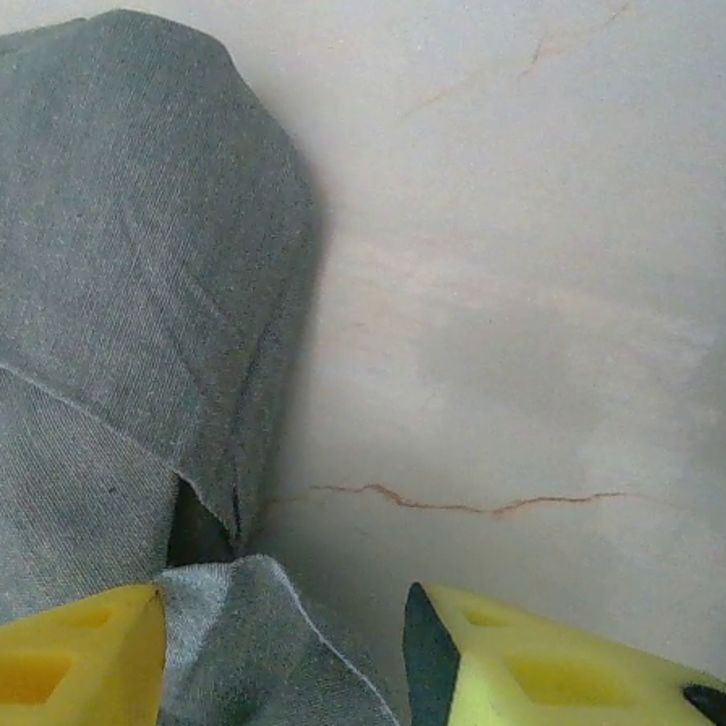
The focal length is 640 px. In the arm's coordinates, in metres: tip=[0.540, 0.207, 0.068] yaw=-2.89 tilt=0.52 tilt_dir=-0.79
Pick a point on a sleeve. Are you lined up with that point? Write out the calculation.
Sleeve: at (55, 292)
Spot straight below the gripper: (305, 594)
Offset right in the picture ≈ -0.045 m
Offset up in the picture ≈ 0.051 m
Picture right, in the arm's axes = (cos(yaw), sin(yaw)) = (cos(-2.89), sin(-2.89)) = (-0.969, -0.249)
Picture up, in the arm's axes = (-sin(yaw), cos(yaw)) = (0.249, -0.969)
Move = offset right · picture right + offset up · picture up = -0.045 · (-0.969, -0.249) + 0.051 · (0.249, -0.969) = (0.056, -0.038) m
Goal = tip + move = (0.540, 0.207) + (0.056, -0.038) = (0.596, 0.169) m
Length of the move = √(0.056² + (-0.038)²) = 0.068 m
Lined up (within 0.02 m)? 0.068 ≥ 0.02, so no
